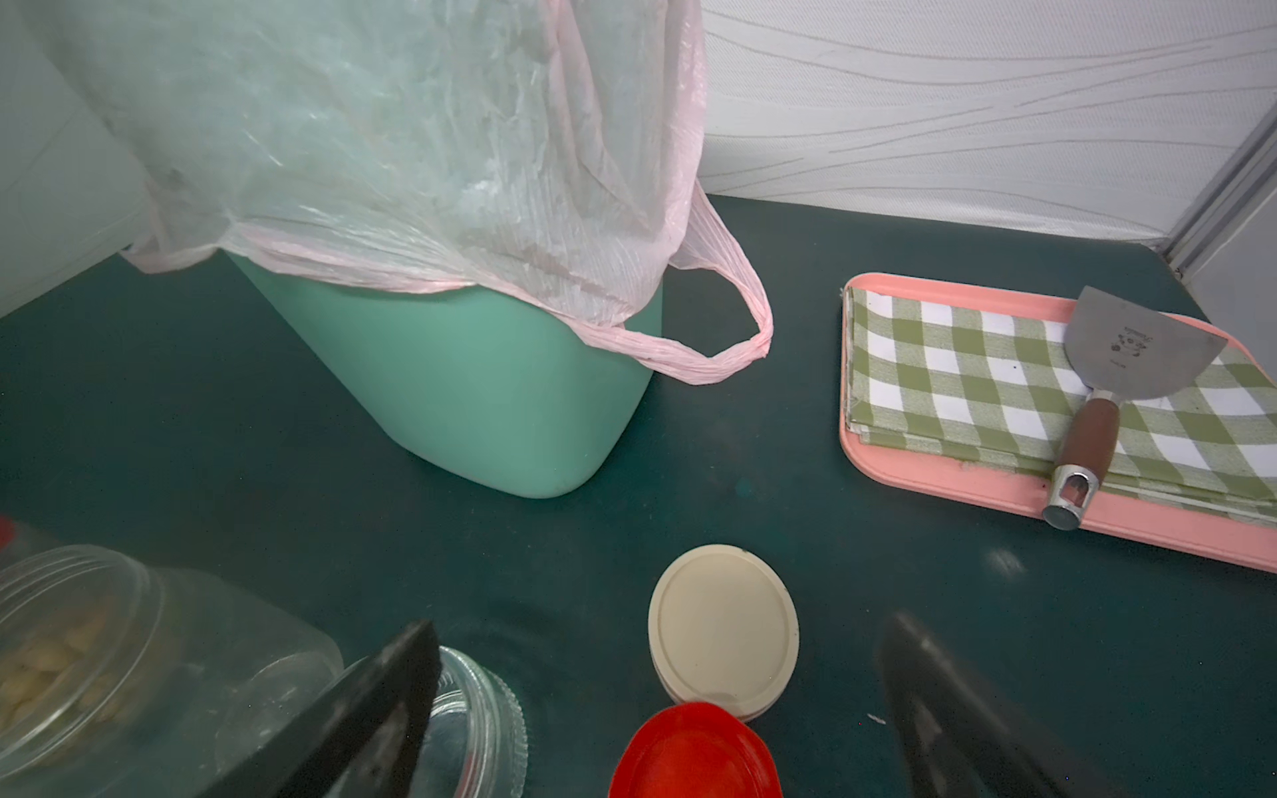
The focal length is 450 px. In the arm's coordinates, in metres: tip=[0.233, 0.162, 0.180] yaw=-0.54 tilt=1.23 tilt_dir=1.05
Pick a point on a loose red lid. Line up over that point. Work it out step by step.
Loose red lid: at (694, 754)
Where the gripper would land: (672, 754)
Gap right in the picture ~ 0.009 m
Gap up in the picture ~ 0.000 m
Picture right, in the arm's axes = (cos(yaw), sin(yaw)) = (cos(-0.54), sin(-0.54)) = (0.858, -0.514)
Picture up, in the arm's axes = (-sin(yaw), cos(yaw)) = (0.514, 0.858)
Move = gap right * picture right + gap up * picture up = 0.009 * (0.858, -0.514) + 0.000 * (0.514, 0.858) = (0.008, -0.005) m
New position = tip + move = (0.233, 0.162) + (0.008, -0.005) = (0.241, 0.157) m
Length of the move = sqrt(0.008**2 + (-0.005)**2) = 0.009 m
Lined up to begin with (within 0.02 m)? 0.009 < 0.02, so yes
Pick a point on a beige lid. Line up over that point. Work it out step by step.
Beige lid: at (724, 629)
Where the gripper would land: (672, 754)
Gap right in the picture ~ 0.028 m
Gap up in the picture ~ 0.051 m
Picture right, in the arm's axes = (cos(yaw), sin(yaw)) = (cos(-0.54), sin(-0.54)) = (0.858, -0.514)
Picture up, in the arm's axes = (-sin(yaw), cos(yaw)) = (0.514, 0.858)
Move = gap right * picture right + gap up * picture up = 0.028 * (0.858, -0.514) + 0.051 * (0.514, 0.858) = (0.050, 0.029) m
New position = tip + move = (0.233, 0.162) + (0.050, 0.029) = (0.283, 0.191) m
Length of the move = sqrt(0.050**2 + 0.029**2) = 0.058 m
Lined up to begin with (within 0.02 m)? 0.058 >= 0.02, so no
